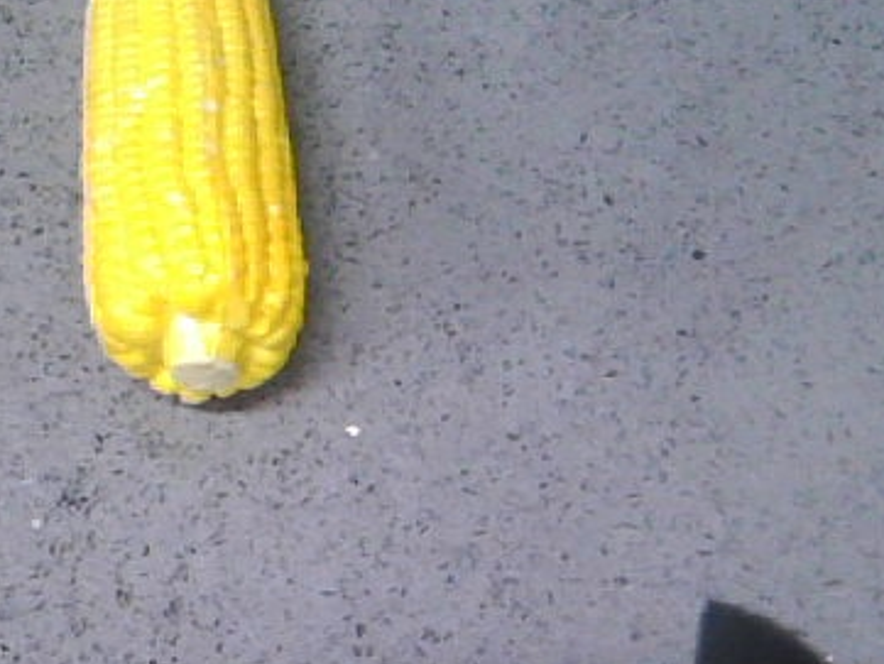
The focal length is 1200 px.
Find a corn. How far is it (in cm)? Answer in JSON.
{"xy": [197, 270], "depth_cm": 25.4}
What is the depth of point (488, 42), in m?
0.345
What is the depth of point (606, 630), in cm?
26.6
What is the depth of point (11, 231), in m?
0.313
